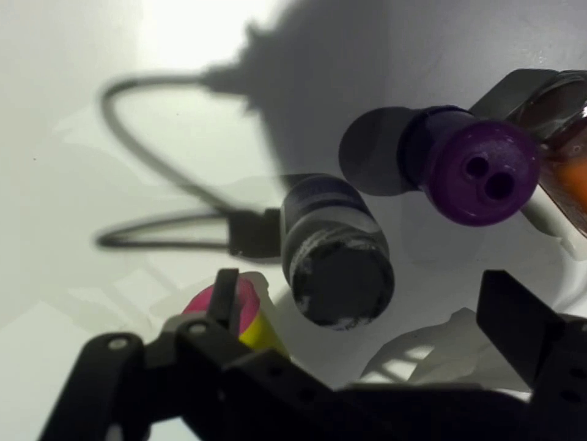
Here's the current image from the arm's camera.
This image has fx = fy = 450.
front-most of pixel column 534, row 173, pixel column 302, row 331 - pixel column 534, row 173
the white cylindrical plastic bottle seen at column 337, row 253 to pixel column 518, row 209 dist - 8 centimeters
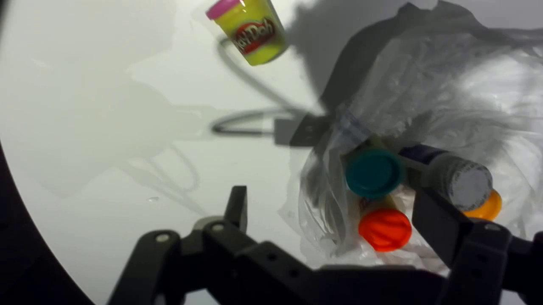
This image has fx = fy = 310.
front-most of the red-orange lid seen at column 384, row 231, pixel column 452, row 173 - pixel column 452, row 173
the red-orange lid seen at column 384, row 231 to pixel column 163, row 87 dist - 26 centimeters
